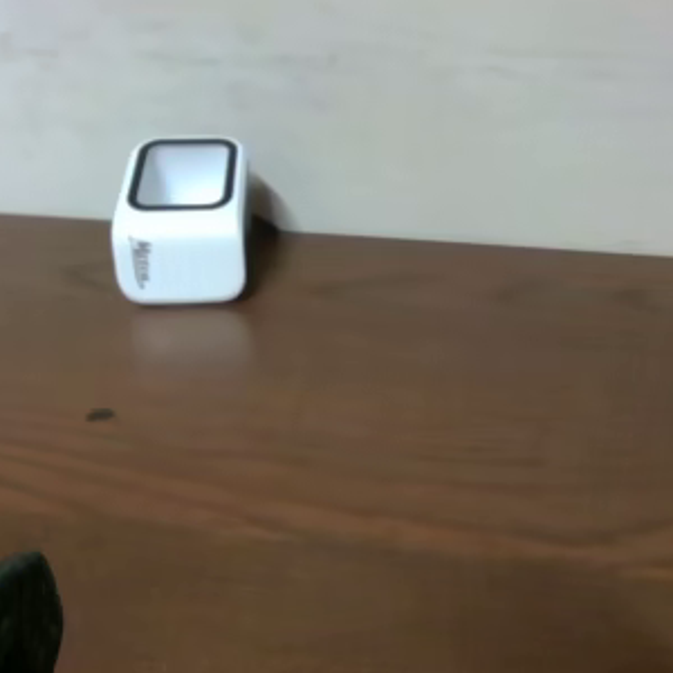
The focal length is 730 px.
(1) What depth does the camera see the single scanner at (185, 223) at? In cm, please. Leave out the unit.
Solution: 48
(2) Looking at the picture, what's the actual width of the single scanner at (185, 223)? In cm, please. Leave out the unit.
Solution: 9
